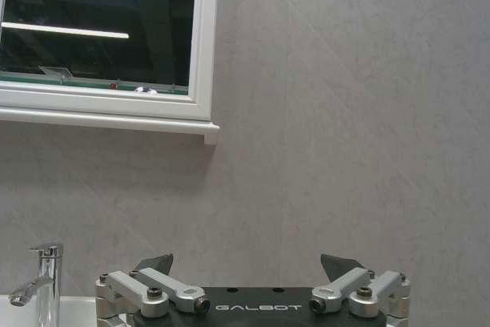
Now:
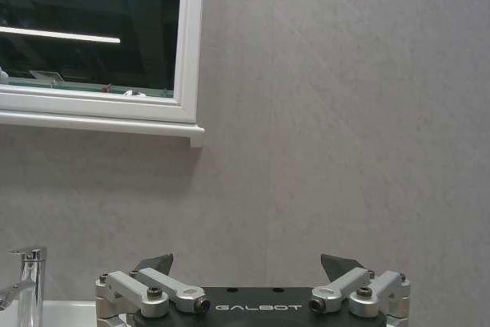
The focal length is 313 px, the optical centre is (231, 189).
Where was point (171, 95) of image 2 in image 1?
[183, 92]
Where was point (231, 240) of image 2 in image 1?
[245, 238]
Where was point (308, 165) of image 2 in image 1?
[322, 163]
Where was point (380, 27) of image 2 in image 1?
[397, 22]
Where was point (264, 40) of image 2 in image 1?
[278, 36]
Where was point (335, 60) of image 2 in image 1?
[350, 56]
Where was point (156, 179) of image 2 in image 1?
[170, 177]
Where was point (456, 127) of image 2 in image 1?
[475, 124]
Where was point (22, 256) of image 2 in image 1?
[39, 252]
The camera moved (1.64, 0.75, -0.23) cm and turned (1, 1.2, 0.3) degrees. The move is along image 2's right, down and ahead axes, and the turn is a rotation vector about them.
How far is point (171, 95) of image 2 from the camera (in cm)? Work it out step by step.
Same point in image 1: (183, 92)
Lens distortion: small
Corrected for the turn = (183, 92) rotated by (-1, -1.2, -0.3) degrees = (176, 98)
Disparity in x = 176 − 171 = 5 px, too small to triangulate
Estimated depth ≈ 65.9 cm
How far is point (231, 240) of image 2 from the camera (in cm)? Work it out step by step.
Same point in image 1: (245, 238)
Lens distortion: small
Corrected for the turn = (245, 238) rotated by (-1, -1.2, -0.3) degrees = (239, 244)
Disparity in x = 239 − 231 = 8 px, too small to triangulate
Estimated depth ≈ 73.7 cm
